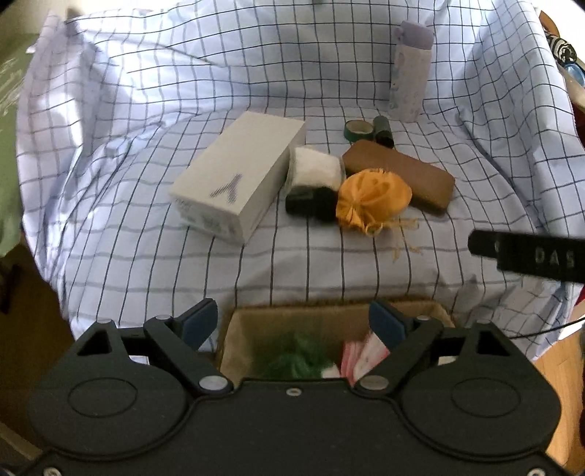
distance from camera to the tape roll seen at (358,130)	0.391 metres
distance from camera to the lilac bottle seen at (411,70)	0.361 metres
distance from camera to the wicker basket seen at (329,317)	0.252 metres
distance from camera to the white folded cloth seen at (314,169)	0.299 metres
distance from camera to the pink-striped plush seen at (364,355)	0.237 metres
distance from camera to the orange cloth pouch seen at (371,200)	0.263 metres
